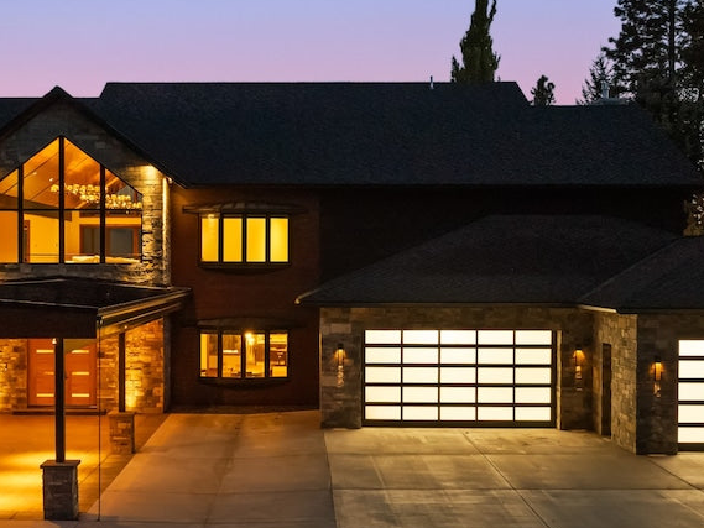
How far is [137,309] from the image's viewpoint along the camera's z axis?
17.1 metres

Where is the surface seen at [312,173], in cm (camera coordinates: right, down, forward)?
(-110, -241, 2417)

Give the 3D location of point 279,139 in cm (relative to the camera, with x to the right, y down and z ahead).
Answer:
(-213, -357, 2576)

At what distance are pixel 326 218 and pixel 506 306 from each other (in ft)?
18.8

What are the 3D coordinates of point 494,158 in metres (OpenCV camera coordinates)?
(3.86, -2.88, 25.25)

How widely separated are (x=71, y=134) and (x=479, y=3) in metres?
27.7

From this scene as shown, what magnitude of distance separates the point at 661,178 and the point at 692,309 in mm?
7111

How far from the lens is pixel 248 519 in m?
12.9

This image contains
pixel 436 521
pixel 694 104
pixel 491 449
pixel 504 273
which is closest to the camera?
pixel 436 521

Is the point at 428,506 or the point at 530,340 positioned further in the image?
the point at 530,340

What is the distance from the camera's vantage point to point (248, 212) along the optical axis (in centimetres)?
2374

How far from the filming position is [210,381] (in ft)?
77.5

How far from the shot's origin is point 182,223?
77.9 ft

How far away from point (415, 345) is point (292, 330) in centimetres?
407

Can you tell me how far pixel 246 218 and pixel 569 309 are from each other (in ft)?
28.1

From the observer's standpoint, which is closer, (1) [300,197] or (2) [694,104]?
(1) [300,197]

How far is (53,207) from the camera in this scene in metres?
22.4

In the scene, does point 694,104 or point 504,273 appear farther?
point 694,104

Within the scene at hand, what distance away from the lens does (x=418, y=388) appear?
21122mm

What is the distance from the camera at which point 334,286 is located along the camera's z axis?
21.4 meters

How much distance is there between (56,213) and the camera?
888 inches

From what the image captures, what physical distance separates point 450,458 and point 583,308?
17.4ft

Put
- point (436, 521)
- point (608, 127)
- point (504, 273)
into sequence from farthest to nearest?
point (608, 127) > point (504, 273) > point (436, 521)
